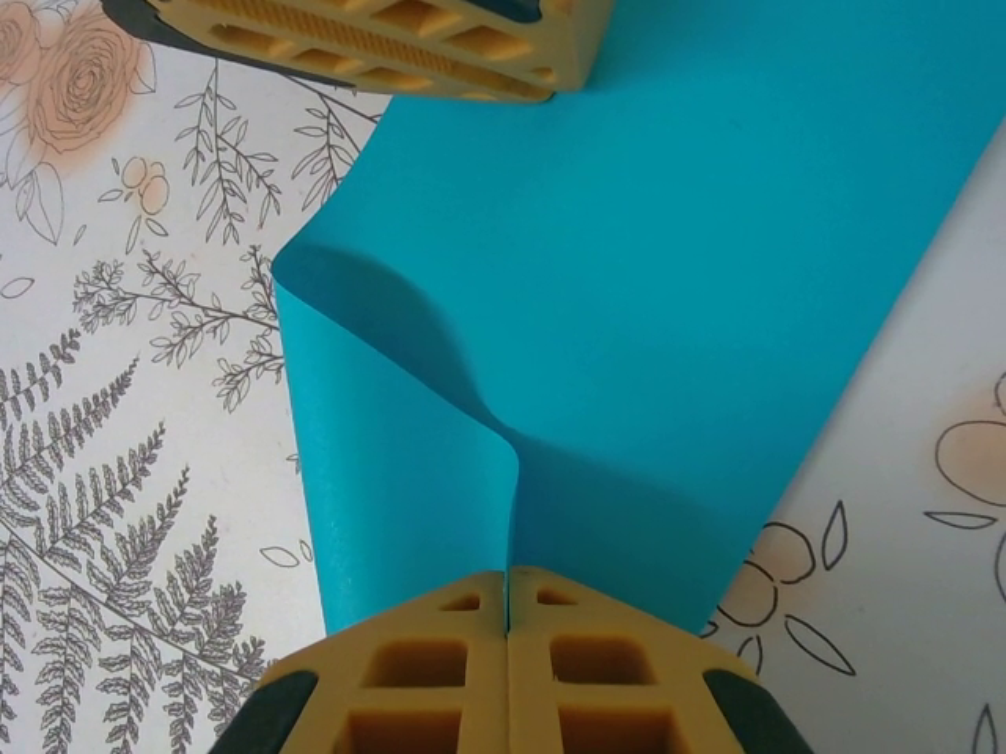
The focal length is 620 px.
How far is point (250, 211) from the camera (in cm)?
13.5
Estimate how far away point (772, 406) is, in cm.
9.1
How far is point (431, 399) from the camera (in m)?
0.11
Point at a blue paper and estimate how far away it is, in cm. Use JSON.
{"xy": [640, 274], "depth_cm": 10.0}
